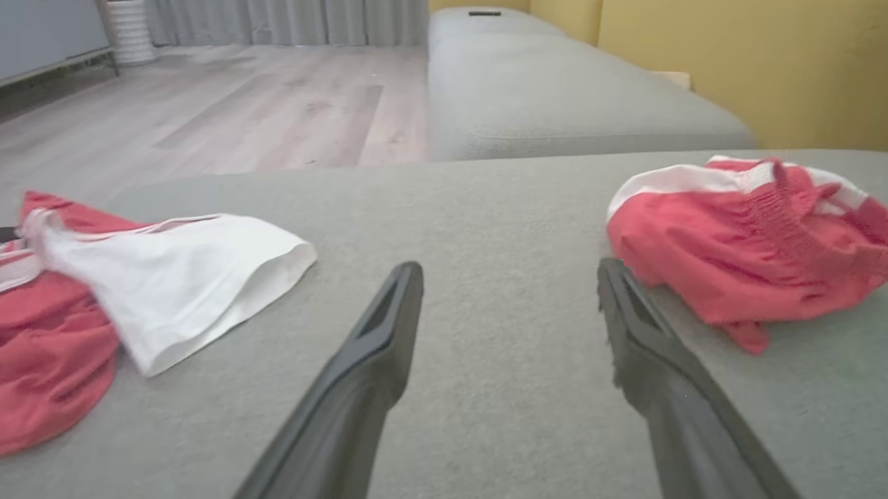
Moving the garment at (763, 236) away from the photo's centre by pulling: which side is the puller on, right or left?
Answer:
right
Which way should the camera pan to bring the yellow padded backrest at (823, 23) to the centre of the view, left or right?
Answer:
right
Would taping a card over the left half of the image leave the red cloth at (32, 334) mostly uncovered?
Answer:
no
